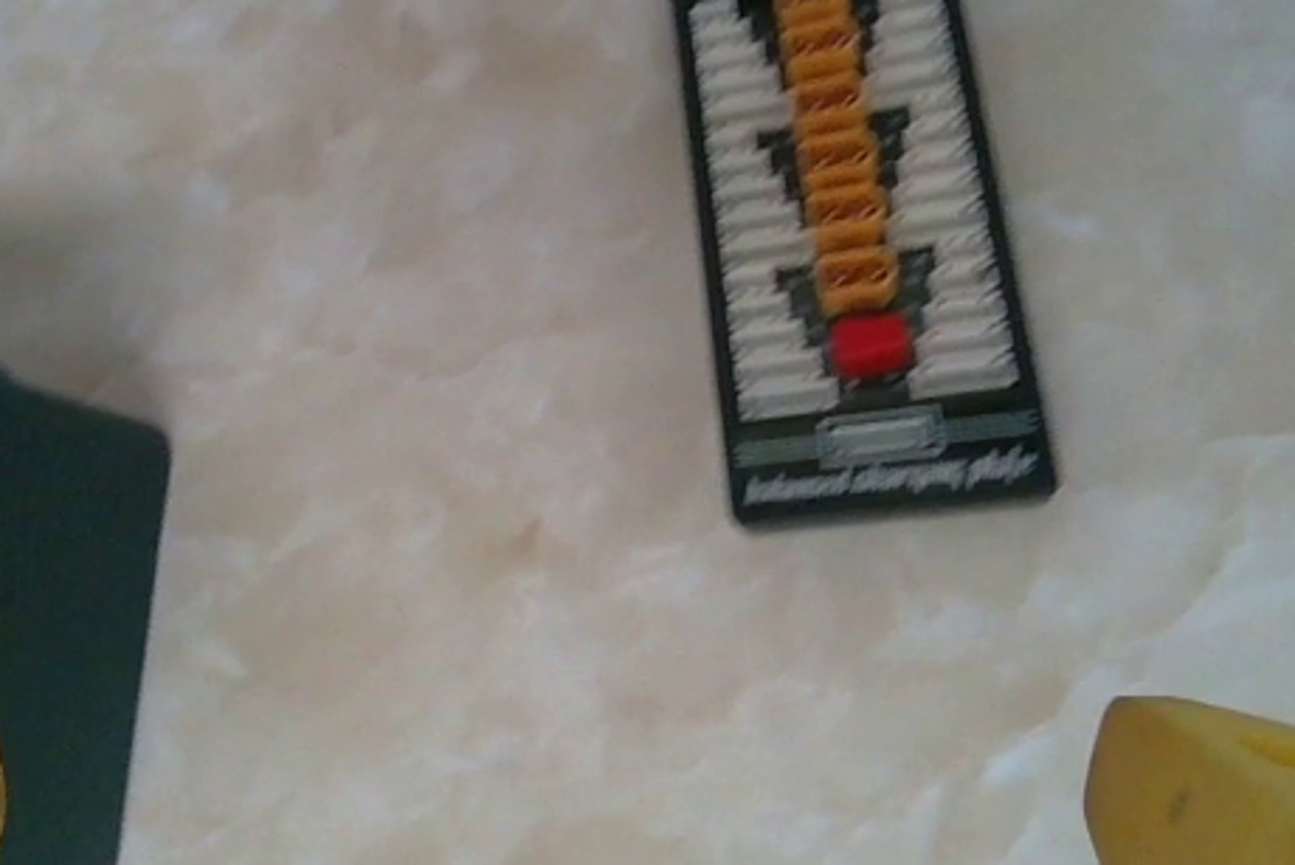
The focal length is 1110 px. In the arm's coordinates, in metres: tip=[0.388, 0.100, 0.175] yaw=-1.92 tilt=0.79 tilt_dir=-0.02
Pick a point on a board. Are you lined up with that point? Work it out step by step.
Board: pixel (862, 212)
Spot straight below the gripper: (773, 700)
Gap right in the picture ≈ 0.028 m
Gap up in the picture ≈ 0.103 m
Picture right, in the arm's axes = (cos(yaw), sin(yaw)) = (cos(-1.92), sin(-1.92)) = (-0.342, -0.940)
Picture up, in the arm's axes = (-sin(yaw), cos(yaw)) = (0.940, -0.342)
Move = gap right * picture right + gap up * picture up = 0.028 * (-0.342, -0.940) + 0.103 * (0.940, -0.342) = (0.087, -0.062) m
Target = tip + move = (0.388, 0.100) + (0.087, -0.062) = (0.475, 0.038) m
Distance to move = sqrt(0.087^2 + (-0.062)^2) = 0.107 m
Lined up (within 0.02 m)? 0.107 >= 0.02, so no
